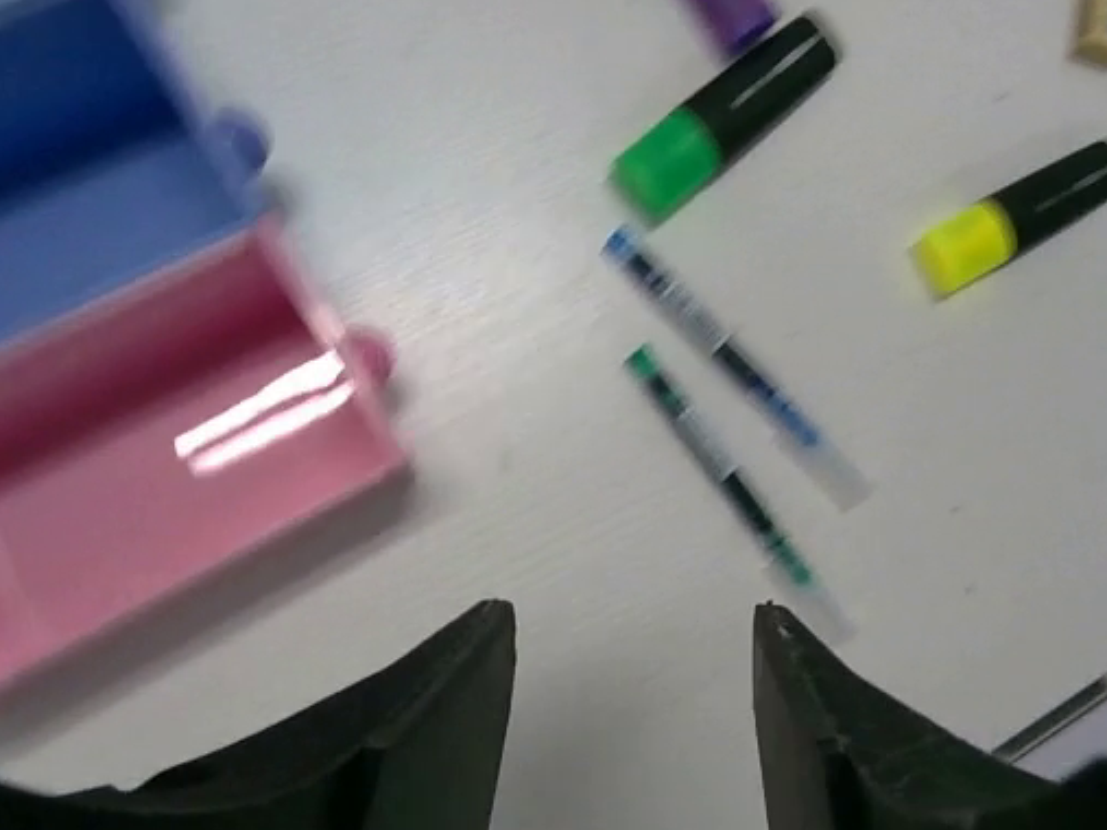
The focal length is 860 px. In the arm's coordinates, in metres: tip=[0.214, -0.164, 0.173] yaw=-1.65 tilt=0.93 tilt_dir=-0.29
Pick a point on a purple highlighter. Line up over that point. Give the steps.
Purple highlighter: at (732, 36)
Where the gripper would land: (523, 578)
Gap right in the picture ≈ 0.075 m
Gap up in the picture ≈ 0.204 m
Picture right, in the arm's axes = (cos(yaw), sin(yaw)) = (cos(-1.65), sin(-1.65)) = (-0.079, -0.997)
Picture up, in the arm's axes = (-sin(yaw), cos(yaw)) = (0.997, -0.079)
Move = gap right × picture right + gap up × picture up = 0.075 × (-0.079, -0.997) + 0.204 × (0.997, -0.079) = (0.197, -0.091) m
Target = tip + move = (0.214, -0.164) + (0.197, -0.091) = (0.411, -0.255) m
Distance to move = √(0.197² + (-0.091)²) = 0.217 m
Lined up to begin with (within 0.02 m)? 0.217 ≥ 0.02, so no
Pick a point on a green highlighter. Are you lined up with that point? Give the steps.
Green highlighter: at (688, 147)
Where the gripper would land: (523, 578)
Gap right in the picture ≈ 0.058 m
Gap up in the picture ≈ 0.158 m
Picture right, in the arm's axes = (cos(yaw), sin(yaw)) = (cos(-1.65), sin(-1.65)) = (-0.079, -0.997)
Picture up, in the arm's axes = (-sin(yaw), cos(yaw)) = (0.997, -0.079)
Move = gap right × picture right + gap up × picture up = 0.058 × (-0.079, -0.997) + 0.158 × (0.997, -0.079) = (0.153, -0.070) m
Target = tip + move = (0.214, -0.164) + (0.153, -0.070) = (0.367, -0.234) m
Distance to move = √(0.153² + (-0.070)²) = 0.168 m
Lined up (within 0.02 m)? 0.168 ≥ 0.02, so no
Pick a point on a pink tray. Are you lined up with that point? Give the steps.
Pink tray: at (199, 413)
Where the gripper would land: (523, 578)
Gap right in the picture ≈ -0.110 m
Gap up in the picture ≈ 0.056 m
Picture right, in the arm's axes = (cos(yaw), sin(yaw)) = (cos(-1.65), sin(-1.65)) = (-0.079, -0.997)
Picture up, in the arm's axes = (-sin(yaw), cos(yaw)) = (0.997, -0.079)
Move = gap right × picture right + gap up × picture up = -0.110 × (-0.079, -0.997) + 0.056 × (0.997, -0.079) = (0.065, 0.105) m
Target = tip + move = (0.214, -0.164) + (0.065, 0.105) = (0.279, -0.059) m
Distance to move = √(0.065² + 0.105²) = 0.123 m
Lined up (within 0.02 m)? 0.123 ≥ 0.02, so no
